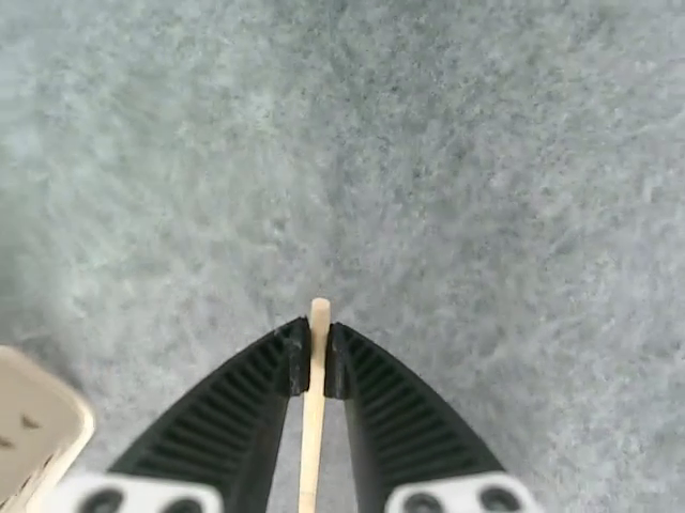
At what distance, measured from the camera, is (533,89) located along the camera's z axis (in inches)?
8.20

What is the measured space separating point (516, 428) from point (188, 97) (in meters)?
0.223

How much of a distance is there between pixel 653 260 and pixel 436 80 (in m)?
0.123

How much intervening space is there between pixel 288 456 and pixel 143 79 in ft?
0.670

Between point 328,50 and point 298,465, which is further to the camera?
point 298,465

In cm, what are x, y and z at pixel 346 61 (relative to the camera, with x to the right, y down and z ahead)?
(-0.3, -8.7, 21.4)

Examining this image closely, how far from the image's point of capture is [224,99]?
0.734 feet

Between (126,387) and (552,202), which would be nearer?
(552,202)

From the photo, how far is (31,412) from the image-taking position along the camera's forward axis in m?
0.250

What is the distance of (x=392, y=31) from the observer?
0.209 m

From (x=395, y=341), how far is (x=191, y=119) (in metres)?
0.144

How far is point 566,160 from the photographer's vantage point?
213 mm

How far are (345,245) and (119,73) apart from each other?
0.132 m

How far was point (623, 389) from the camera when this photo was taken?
8.93 inches

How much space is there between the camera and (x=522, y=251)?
0.225m

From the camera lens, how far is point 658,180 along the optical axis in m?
0.206

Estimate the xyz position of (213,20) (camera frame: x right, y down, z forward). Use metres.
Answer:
(-0.062, -0.106, 0.216)

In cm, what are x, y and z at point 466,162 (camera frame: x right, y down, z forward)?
(5.1, -4.3, 21.9)

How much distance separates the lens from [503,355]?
230 millimetres

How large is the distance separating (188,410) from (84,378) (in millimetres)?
209
